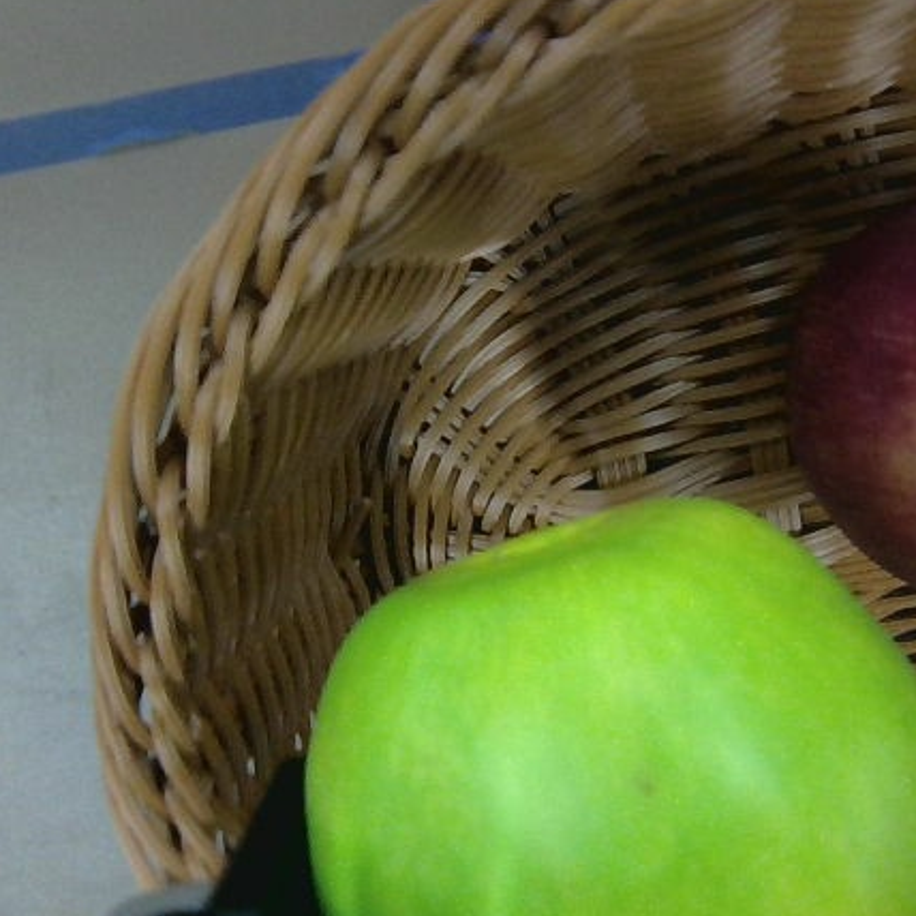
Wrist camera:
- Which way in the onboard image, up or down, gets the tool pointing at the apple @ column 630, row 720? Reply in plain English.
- To face the apple @ column 630, row 720 head-on, the arm should shift in its camera frame up.
